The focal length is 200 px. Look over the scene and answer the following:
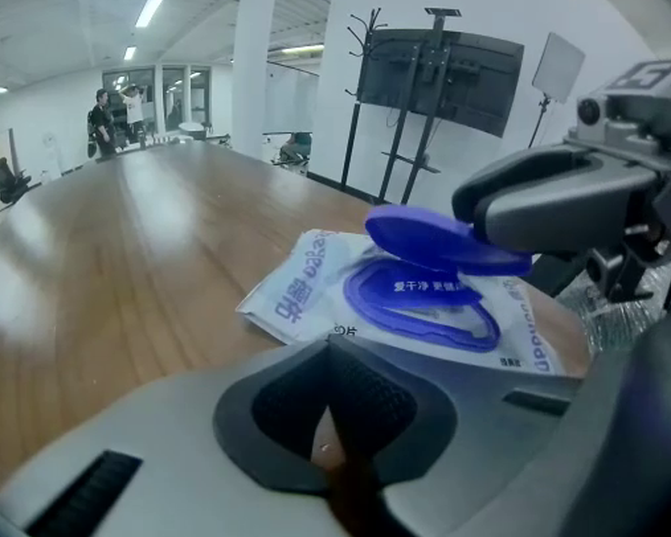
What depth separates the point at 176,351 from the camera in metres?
0.094

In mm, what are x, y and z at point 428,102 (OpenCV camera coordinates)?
(682, -1157, 1062)

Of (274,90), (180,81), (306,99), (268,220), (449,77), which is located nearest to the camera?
(268,220)

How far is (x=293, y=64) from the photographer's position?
335.4 cm

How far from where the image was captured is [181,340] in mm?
99

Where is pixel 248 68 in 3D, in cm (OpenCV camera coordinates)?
(-72.7, -165.7, 108.3)

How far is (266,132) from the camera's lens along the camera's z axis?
6.779 ft

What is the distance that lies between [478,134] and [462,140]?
5.74 inches

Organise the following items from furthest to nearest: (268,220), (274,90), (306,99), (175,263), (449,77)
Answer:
(306,99) → (274,90) → (449,77) → (268,220) → (175,263)

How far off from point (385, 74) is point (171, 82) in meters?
6.282

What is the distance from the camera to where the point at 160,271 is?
13.0 cm

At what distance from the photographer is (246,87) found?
47.31 inches

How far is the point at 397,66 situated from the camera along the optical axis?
1041 millimetres

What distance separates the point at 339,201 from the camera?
0.890 feet

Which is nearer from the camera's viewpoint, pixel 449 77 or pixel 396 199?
pixel 449 77

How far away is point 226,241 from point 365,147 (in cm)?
207.3

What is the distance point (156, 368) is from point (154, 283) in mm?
70

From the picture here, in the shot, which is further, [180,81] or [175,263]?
[180,81]

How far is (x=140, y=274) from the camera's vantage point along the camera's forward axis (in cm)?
12.2

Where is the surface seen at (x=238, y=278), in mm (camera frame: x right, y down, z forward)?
(-73, 9, 143)

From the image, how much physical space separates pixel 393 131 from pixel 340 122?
0.622 m

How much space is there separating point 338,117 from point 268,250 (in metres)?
2.275
